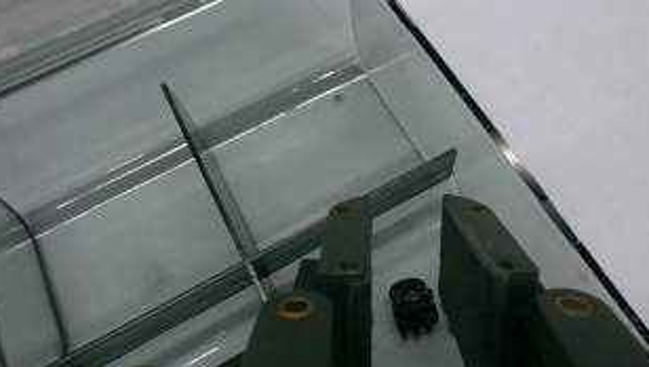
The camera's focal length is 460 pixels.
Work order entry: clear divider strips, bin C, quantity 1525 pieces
<question>Which is the more faraway one, the surface at column 437, row 11 or the surface at column 624, row 155? Answer in a sentence.</question>
<answer>The surface at column 437, row 11 is deeper.</answer>
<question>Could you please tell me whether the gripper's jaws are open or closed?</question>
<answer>Open</answer>
<question>What is the distance between the camera and the point located at column 384, row 66 in millimetres? Answer in a sentence.</question>
<answer>It's roughly 137 mm from the lens.</answer>
<question>Find the depth of the surface at column 119, row 214. Use millimetres. Tell me briefly.</question>
<answer>Around 148 mm.</answer>
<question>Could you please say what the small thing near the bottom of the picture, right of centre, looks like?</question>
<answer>It is a small black part with short prongs along its lower edge.</answer>
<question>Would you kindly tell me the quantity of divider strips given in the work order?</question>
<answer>1525 pieces</answer>
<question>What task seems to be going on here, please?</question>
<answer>Picking up a small part</answer>
